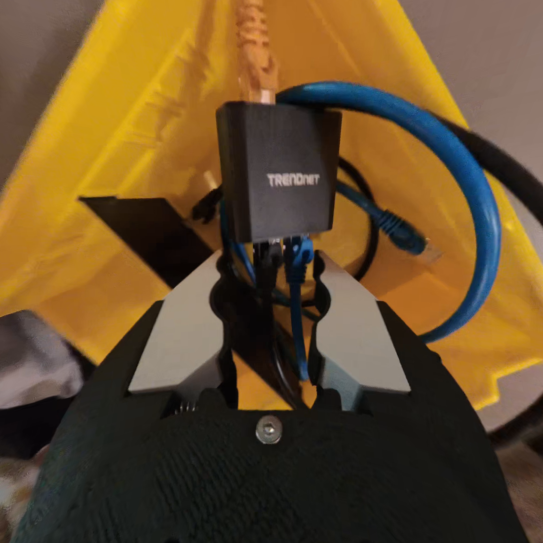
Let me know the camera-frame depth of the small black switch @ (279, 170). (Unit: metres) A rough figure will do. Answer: 0.09 m
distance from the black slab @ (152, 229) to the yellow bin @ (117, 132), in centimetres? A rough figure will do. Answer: 6 cm
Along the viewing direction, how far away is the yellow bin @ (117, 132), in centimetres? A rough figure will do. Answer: 11 cm
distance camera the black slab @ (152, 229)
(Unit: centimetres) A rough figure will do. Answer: 15 cm
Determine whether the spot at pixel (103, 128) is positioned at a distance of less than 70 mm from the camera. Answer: nope
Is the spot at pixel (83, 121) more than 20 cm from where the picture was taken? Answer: nope
